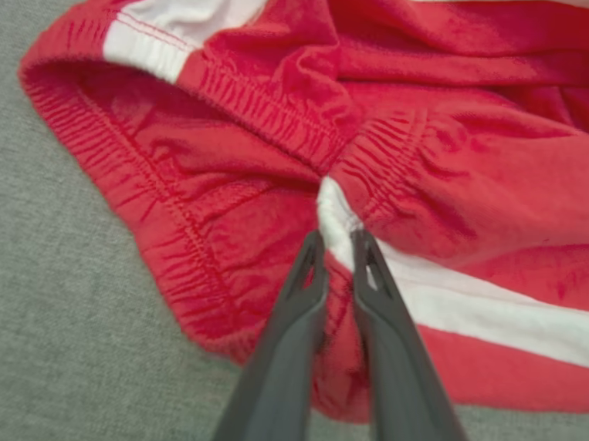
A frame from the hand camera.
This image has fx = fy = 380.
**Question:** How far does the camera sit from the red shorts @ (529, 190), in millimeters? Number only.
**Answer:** 111

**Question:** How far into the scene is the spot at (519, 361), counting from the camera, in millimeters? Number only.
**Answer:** 113

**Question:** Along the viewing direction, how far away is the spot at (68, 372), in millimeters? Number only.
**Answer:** 109

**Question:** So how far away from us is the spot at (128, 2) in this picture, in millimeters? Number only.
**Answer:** 115

